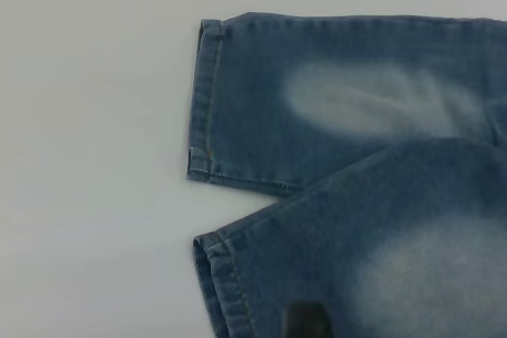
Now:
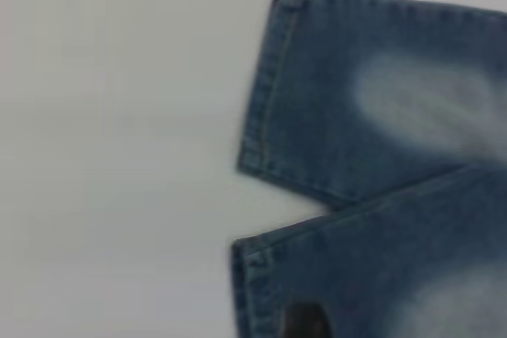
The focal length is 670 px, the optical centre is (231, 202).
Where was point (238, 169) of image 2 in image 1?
[188, 177]
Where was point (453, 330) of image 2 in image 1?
[413, 282]
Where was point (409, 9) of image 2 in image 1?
[323, 24]
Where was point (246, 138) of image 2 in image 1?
[192, 148]
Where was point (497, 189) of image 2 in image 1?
[430, 156]
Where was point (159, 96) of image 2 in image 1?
[105, 125]
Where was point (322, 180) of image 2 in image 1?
[268, 174]
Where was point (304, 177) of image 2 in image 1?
[251, 173]
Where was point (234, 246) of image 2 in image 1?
[195, 242]
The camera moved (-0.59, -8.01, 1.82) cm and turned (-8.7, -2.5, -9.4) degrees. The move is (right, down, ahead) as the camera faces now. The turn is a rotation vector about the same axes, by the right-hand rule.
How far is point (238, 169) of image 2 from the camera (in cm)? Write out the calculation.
Match in image 1: (188, 177)
Lens distortion: small
Corrected for the turn = (188, 177) rotated by (8.7, 2.5, 9.4) degrees = (230, 70)
Disparity in y = 70 - 169 = -99 px
Pixels from centre = 70 - 202 = -132 px
Depth = (focal length * move down - pixels from centre * move ahead) / disparity = (670 * (-8.01) - (-132) * 1.82) / (-99) = (-5366.7 - (-240.24)) / (-99) = -5126.46 / (-99) = 51.8 cm
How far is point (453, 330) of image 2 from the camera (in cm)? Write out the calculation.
Match in image 1: (413, 282)
Lens distortion: small
Corrected for the turn = (413, 282) rotated by (8.7, 2.5, 9.4) degrees = (435, 212)
Disparity in y = 212 - 330 = -118 px
Pixels from centre = 212 - 202 = 10 px
Depth = (focal length * move down - pixels from centre * move ahead) / disparity = (670 * (-8.01) - 10 * 1.82) / (-118) = (-5366.7 - 18.2) / (-118) = -5384.9 / (-118) = 45.6 cm
